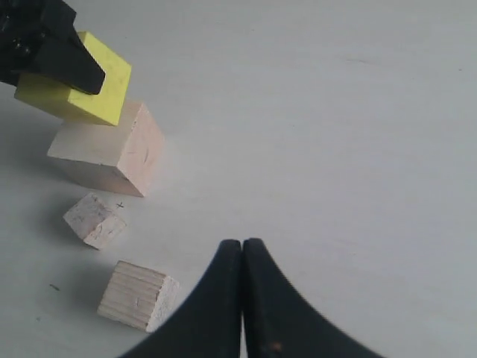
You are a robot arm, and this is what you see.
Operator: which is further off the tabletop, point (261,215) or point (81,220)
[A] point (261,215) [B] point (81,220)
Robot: B
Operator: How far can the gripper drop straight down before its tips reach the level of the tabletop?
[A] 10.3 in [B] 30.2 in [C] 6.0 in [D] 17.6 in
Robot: A
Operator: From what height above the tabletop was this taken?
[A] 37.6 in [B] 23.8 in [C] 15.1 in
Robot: C
